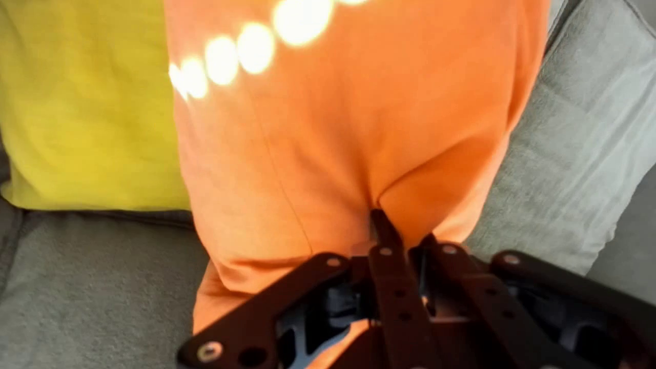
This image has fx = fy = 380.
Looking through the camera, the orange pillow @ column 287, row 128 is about 5.3 in away.
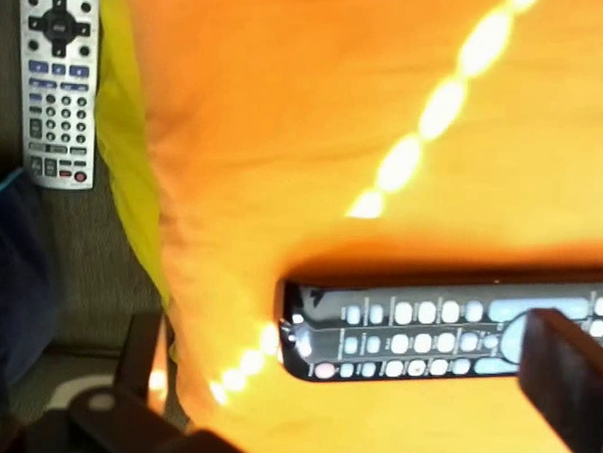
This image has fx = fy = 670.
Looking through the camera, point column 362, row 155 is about 10.3 in away.
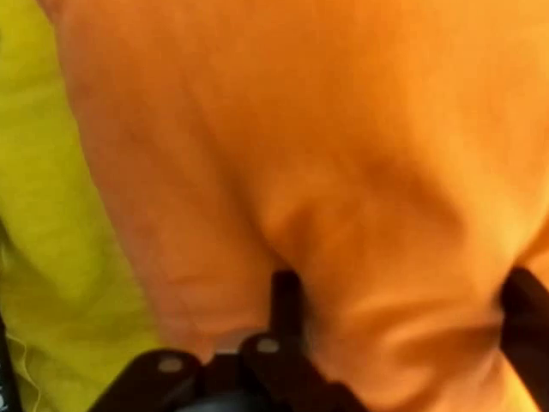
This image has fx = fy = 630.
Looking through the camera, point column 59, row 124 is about 8.6 in away.
